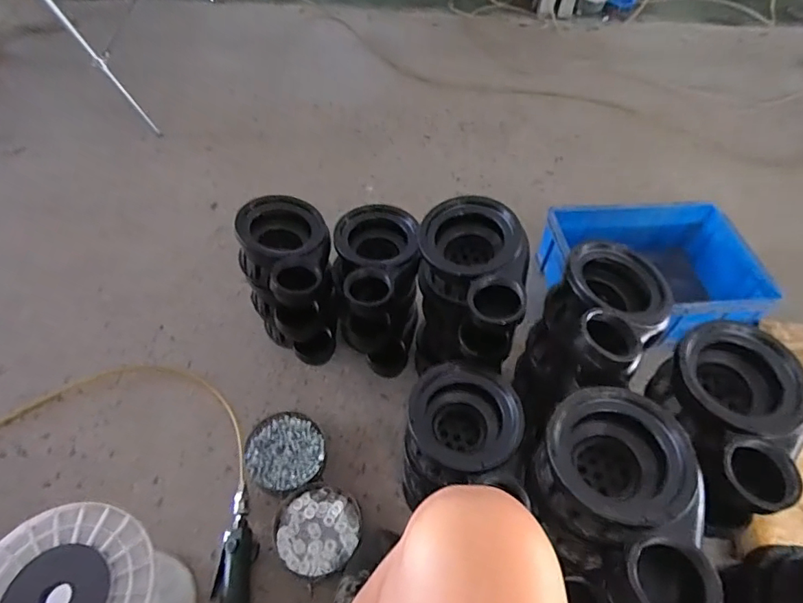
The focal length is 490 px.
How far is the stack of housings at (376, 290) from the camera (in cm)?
88.9
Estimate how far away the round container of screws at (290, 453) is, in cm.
83.8
